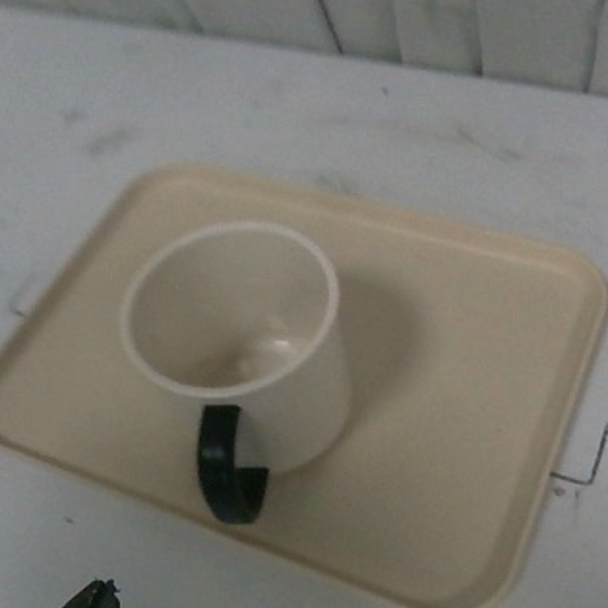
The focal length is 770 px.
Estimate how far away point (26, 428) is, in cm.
42.3
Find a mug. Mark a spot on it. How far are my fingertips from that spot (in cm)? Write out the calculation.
Where the fingertips would meet: pixel (398, 585), depth ~ 10.0 cm
Mug: pixel (227, 324), depth ~ 41.1 cm
Forward = object depth - fingertip depth = 41.1 - 10.0 = 31.1 cm
Right of the fingertips ~ -6.7 cm
Down from the fingertips ~ -6.9 cm
Straight-line distance = sqrt(forward**2 + right**2 + down**2) = sqrt(31.1**2 + (-6.7)**2 + (-6.9)**2) = 32.6 cm
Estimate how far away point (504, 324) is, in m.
0.421
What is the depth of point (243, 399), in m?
0.313
